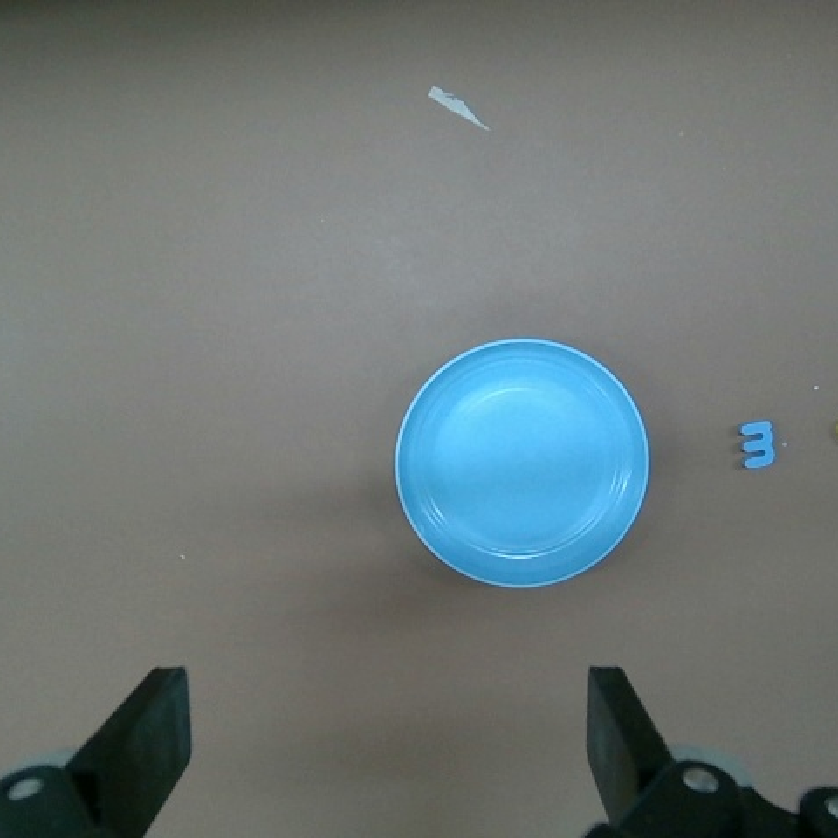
Question: How big is the sideways gap from the hand to the blue plate at pixel (522,444), and which way? Measure in cm.
Answer: Right: 8.1 cm.

Question: Going by the picture from the wrist, should the gripper shift up or shift down to point at the blue plate at pixel (522,444)?
Answer: Up.

Question: From the fingertips, how far forward (along the gripper axis) is the blue plate at pixel (522,444)? Measure in cm.
Answer: 38.2 cm.

